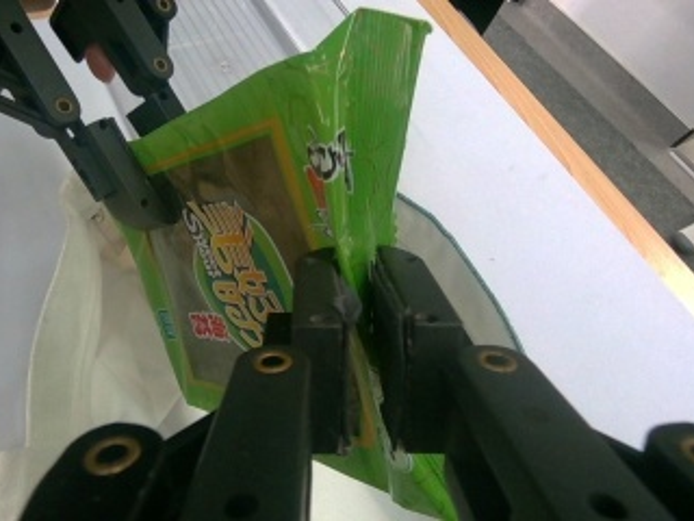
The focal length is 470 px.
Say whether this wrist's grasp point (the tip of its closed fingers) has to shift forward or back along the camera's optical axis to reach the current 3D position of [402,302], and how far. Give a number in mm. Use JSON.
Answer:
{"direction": "back", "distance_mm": 30}

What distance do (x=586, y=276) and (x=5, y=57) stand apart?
0.393 metres

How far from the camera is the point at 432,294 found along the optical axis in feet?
0.282

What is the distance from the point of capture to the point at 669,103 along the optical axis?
1533 mm

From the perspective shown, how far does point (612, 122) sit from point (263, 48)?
1.481 meters

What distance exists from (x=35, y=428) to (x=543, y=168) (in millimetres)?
423

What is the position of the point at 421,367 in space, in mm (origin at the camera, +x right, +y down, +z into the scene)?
(12, 17, 76)

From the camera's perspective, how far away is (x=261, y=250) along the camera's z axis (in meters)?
0.119

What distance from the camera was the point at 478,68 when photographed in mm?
511

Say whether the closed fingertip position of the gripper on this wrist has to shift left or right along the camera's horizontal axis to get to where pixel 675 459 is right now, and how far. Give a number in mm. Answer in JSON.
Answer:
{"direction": "right", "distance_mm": 36}

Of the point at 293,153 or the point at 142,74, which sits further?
the point at 142,74

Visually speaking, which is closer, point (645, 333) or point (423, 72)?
point (645, 333)

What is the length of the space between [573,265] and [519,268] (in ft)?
0.163

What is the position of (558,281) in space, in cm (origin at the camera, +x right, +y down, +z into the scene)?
(16.4, 1.6, 37.9)

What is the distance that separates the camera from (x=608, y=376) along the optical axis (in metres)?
0.347

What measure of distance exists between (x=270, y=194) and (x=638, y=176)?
64.53 inches

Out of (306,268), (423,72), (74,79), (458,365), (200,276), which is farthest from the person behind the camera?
(423,72)

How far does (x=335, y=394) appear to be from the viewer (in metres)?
0.075

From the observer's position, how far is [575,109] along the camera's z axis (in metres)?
1.551

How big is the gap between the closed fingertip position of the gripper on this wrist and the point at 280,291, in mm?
20

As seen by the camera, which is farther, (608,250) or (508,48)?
(508,48)

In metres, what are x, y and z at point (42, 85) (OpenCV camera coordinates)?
(-0.089, -0.051, 0.130)

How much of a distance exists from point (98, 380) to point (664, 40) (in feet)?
5.906

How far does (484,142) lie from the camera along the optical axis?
43.5 cm

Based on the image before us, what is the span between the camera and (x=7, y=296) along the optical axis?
277 millimetres

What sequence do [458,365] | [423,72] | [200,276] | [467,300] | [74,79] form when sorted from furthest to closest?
1. [423,72]
2. [74,79]
3. [467,300]
4. [200,276]
5. [458,365]

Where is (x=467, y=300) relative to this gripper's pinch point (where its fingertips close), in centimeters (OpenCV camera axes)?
(5.4, 1.0, 10.9)
